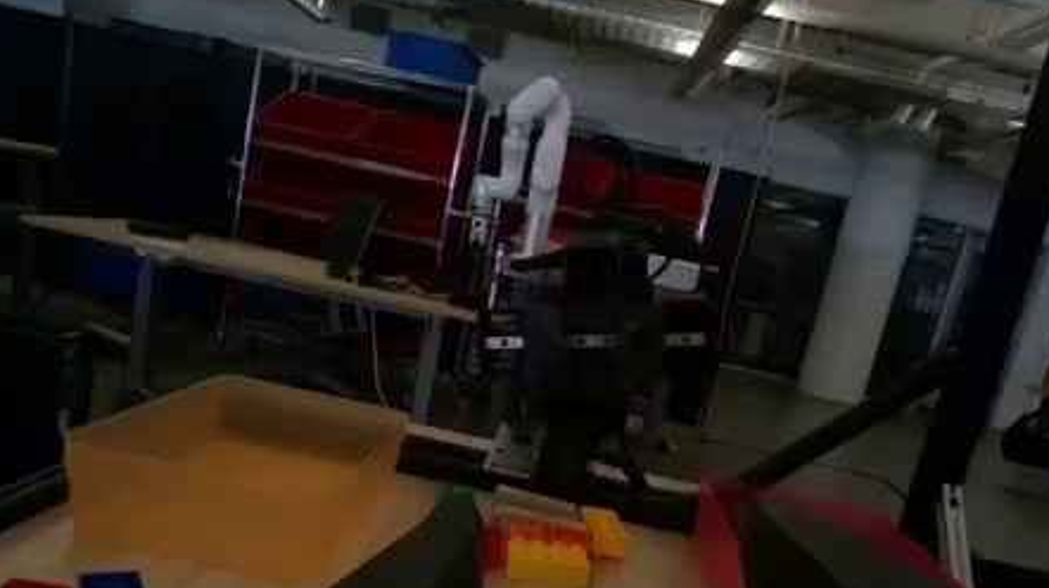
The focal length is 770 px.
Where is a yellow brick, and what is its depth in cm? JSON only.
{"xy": [539, 563], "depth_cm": 58.3}
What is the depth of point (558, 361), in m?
0.60
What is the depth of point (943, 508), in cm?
74.3
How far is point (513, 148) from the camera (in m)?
2.72
